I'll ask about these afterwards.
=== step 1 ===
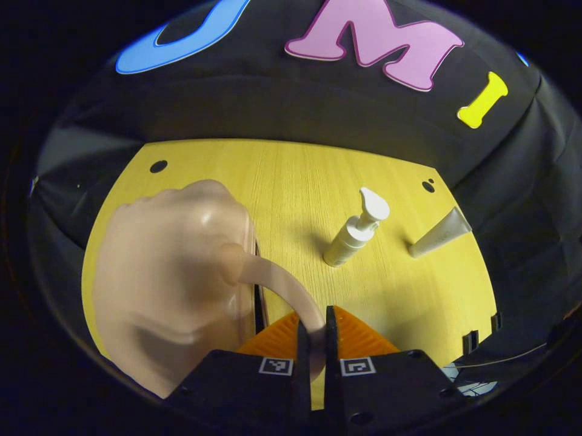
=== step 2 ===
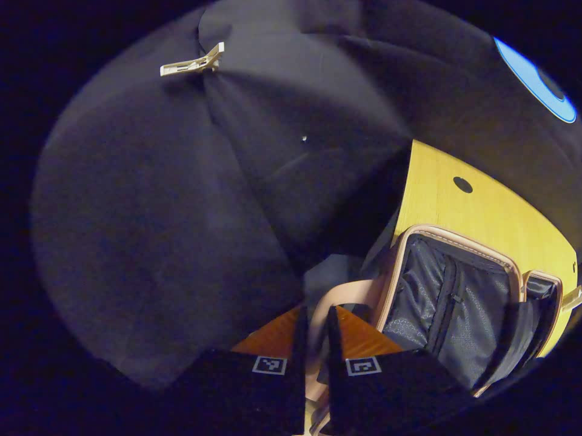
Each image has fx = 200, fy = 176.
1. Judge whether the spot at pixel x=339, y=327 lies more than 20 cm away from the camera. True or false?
False.
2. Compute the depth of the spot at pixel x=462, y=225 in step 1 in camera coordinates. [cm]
24.6
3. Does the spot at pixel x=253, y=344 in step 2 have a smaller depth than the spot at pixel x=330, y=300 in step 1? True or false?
True.
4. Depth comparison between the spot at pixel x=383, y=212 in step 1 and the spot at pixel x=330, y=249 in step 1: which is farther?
spot at pixel x=330, y=249 in step 1
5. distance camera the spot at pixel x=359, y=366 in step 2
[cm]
4.8
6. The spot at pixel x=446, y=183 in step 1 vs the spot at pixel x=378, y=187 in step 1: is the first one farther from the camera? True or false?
True.
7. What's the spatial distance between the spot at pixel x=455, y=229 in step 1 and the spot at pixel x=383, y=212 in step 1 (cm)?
18.9
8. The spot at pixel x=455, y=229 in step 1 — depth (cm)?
26.0
